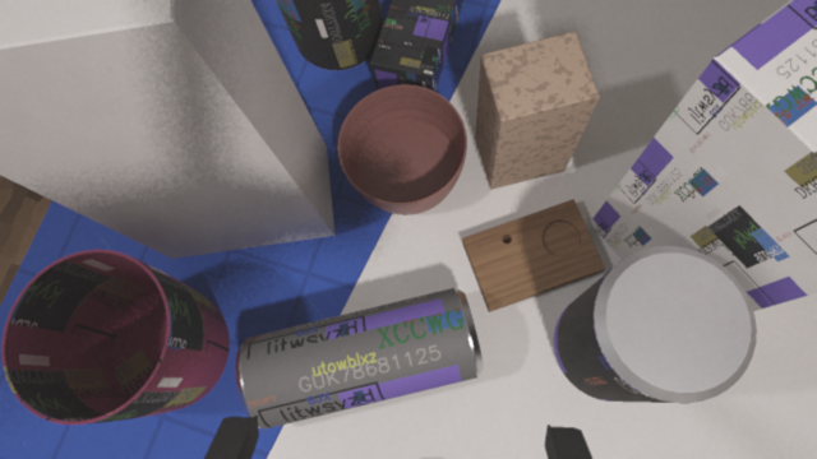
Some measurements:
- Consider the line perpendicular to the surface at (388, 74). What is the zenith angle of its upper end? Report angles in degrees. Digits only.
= 89
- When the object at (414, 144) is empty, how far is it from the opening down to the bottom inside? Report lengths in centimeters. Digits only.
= 4
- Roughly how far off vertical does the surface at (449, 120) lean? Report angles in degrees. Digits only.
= 7
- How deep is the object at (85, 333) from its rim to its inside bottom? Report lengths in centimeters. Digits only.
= 9
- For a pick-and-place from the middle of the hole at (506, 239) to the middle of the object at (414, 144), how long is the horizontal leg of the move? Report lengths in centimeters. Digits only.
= 8
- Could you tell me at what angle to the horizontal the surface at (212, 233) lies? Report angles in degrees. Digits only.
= 90
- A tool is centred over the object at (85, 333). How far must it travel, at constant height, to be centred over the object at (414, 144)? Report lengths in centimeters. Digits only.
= 19
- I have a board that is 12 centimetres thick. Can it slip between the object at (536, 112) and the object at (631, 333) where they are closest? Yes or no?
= no
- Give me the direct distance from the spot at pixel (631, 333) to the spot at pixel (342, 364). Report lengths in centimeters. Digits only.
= 15
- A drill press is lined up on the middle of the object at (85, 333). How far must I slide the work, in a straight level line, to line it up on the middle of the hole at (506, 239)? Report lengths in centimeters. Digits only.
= 23
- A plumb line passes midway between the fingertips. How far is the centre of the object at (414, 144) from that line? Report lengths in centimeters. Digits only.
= 16
